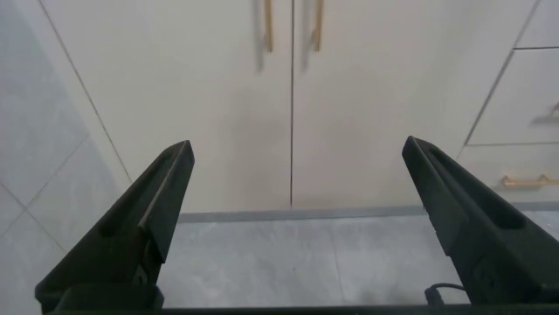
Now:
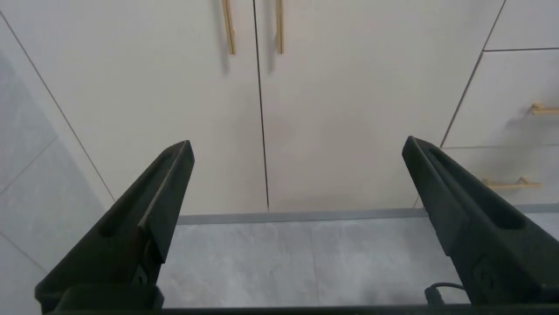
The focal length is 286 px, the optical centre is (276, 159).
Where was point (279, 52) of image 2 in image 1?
[316, 49]
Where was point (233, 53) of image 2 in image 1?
[270, 51]
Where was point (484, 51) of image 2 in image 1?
[515, 49]
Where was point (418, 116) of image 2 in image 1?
[446, 114]
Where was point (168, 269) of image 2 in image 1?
[190, 266]
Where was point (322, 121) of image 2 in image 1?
[351, 118]
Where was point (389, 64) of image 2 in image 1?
[420, 62]
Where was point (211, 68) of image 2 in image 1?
[246, 66]
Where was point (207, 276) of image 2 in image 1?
[230, 273]
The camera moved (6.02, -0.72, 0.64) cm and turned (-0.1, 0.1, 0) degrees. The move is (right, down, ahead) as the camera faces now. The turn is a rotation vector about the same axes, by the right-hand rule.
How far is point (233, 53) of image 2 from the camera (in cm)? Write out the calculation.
In image 1: (270, 51)
Lens distortion: small
Without the rotation = (270, 51) rotated by (0.1, -0.1, 0) degrees = (269, 50)
Parallax in x = 269 - 233 = 36 px
Pixels from centre = 269 - 276 = -7 px
Depth = (focal length * move right - pixels from centre * move ahead) / parallax = (286 * 6.02 - (-7) * 0.64) / 36 = (1721.72 - (-4.48)) / 36 = 1726.2 / 36 = 48.0 cm
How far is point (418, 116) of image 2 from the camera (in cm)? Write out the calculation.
In image 1: (446, 114)
Lens distortion: small
Without the rotation = (446, 114) rotated by (0.1, -0.1, 0) degrees = (445, 114)
Parallax in x = 445 - 418 = 27 px
Pixels from centre = 445 - 276 = 169 px
Depth = (focal length * move right - pixels from centre * move ahead) / parallax = (286 * 6.02 - 169 * 0.64) / 27 = (1721.72 - 108.16) / 27 = 1613.56 / 27 = 59.8 cm
